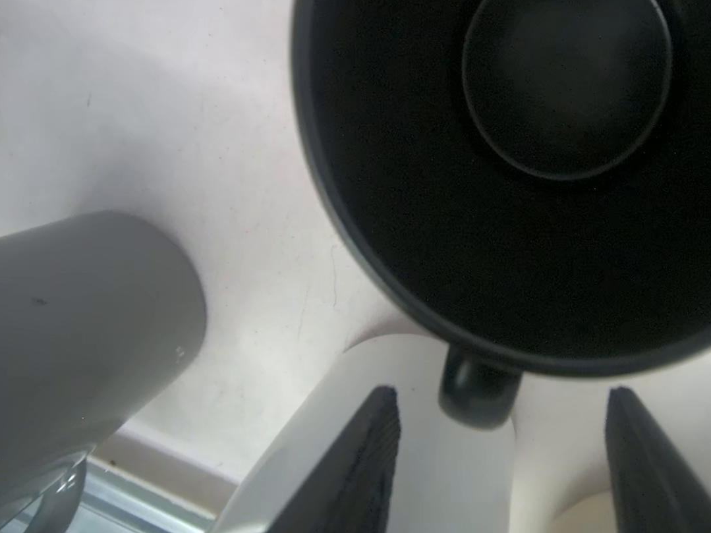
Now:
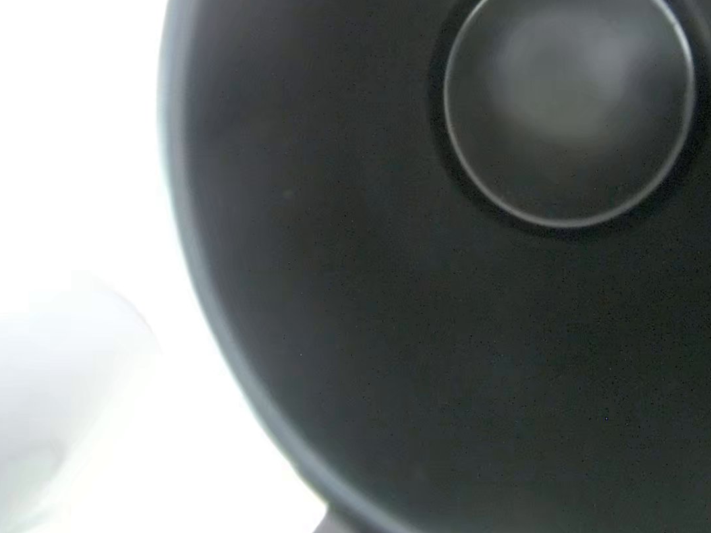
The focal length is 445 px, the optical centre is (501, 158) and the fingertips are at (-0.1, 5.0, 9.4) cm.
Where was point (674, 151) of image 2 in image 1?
[657, 110]
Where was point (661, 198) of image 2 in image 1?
[649, 148]
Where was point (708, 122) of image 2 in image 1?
[684, 85]
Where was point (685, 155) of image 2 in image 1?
[666, 113]
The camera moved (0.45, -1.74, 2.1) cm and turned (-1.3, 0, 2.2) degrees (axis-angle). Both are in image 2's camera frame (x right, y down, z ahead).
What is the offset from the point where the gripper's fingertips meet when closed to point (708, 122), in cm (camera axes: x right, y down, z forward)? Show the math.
Same point in image 1: (684, 85)
Lens distortion: small
With the camera's turn undone = (684, 85) rotated by (1.3, 0, -2.2) degrees = (682, 68)
Parallax in y = 68 - 122 = -54 px
Pixels from centre = 68 - 158 = -90 px
Depth = (focal length * move down - pixels from centre * move ahead) / parallax = (445 * (-1.74) - (-90) * 2.1) / (-54) = (-774.3 - (-189)) / (-54) = -585.3 / (-54) = 10.8 cm
Right of the camera = (x - centre x) * depth / focal length = (708 - 501) * 10.8 / 445 = 5.0 cm
Down from the camera = (y - centre y) * depth / focal length = (122 - 158) * 10.8 / 445 = -0.9 cm
From the fingertips = (right, down, depth) - fingertips = (5.0, -0.9, 10.8) - (-0.1, 5.0, 9.4) = (5.1, -5.9, 1.4) cm
Between the fingers? no
